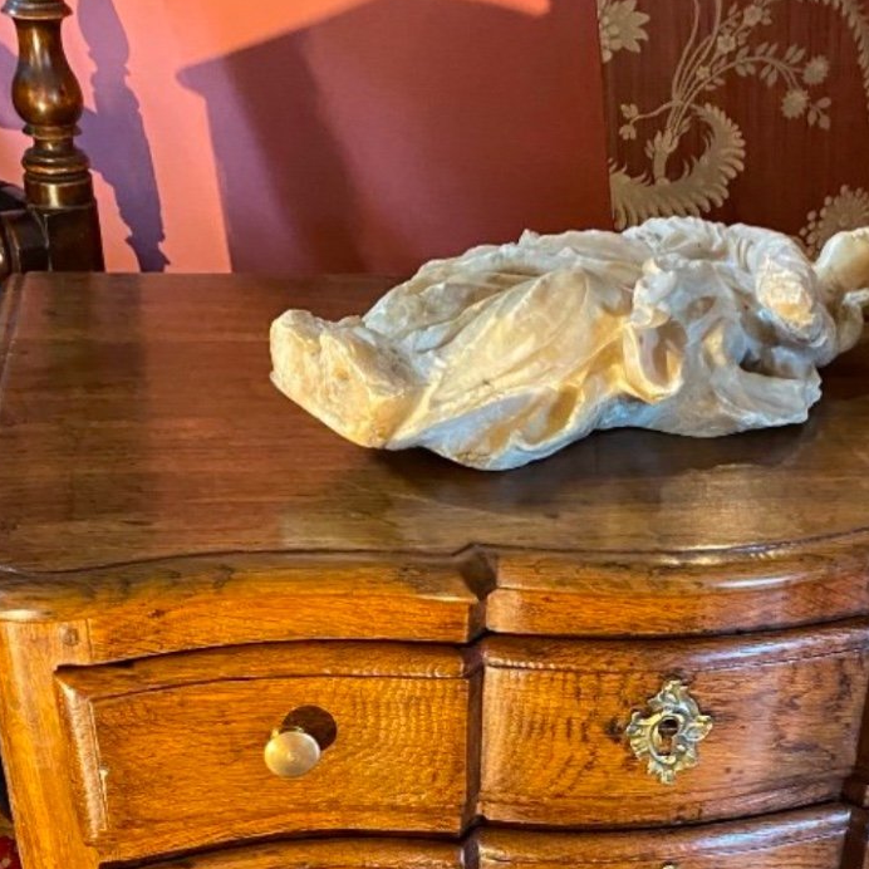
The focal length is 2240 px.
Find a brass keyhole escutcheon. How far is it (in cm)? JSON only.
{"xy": [668, 731], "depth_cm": 103.9}
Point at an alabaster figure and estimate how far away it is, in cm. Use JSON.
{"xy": [592, 339], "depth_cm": 106.3}
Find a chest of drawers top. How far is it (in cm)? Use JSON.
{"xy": [577, 538], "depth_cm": 99.9}
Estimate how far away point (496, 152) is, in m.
1.480
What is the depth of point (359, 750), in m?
1.026
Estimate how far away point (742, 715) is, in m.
1.046
